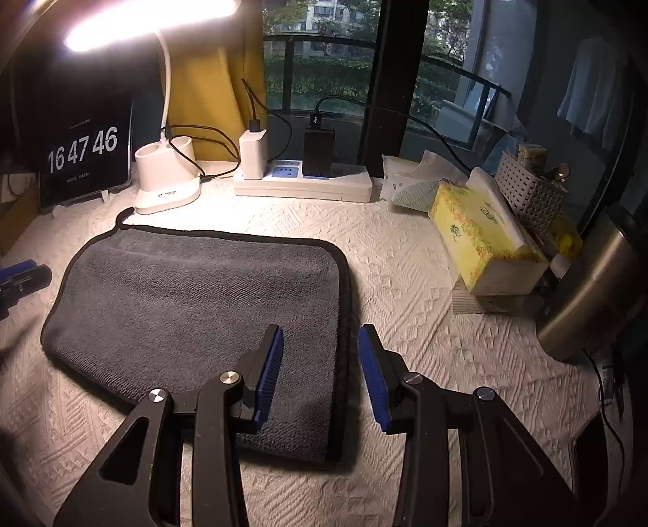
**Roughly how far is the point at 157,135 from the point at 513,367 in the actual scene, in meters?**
0.601 m or so.

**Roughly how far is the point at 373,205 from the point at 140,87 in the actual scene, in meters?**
0.443 m or so.

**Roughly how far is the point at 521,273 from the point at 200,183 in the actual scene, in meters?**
0.421 m or so.

